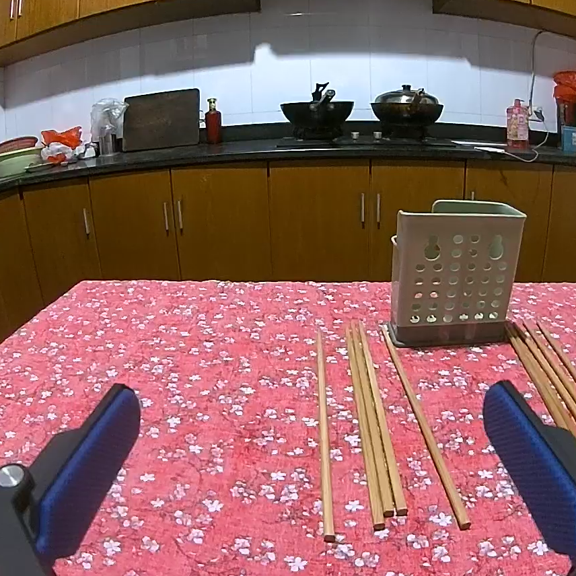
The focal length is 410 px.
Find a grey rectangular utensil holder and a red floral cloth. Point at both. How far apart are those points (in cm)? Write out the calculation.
Grey rectangular utensil holder: pixel (455, 254), depth ≈ 38.4 cm
Red floral cloth: pixel (205, 573), depth ≈ 17.9 cm
Gap in the image plane ≈ 27.0 cm
Depth gap = 38.4 − 17.9 = 20.5 cm
Straight-line distance = √(gap in the image plane² + depth gap²) = √(27.0² + 20.5²) = 33.9 cm
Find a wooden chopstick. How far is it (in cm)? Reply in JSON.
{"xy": [418, 412], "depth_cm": 31.1}
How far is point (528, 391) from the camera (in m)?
0.33
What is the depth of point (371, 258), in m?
1.59
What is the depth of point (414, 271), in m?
0.39
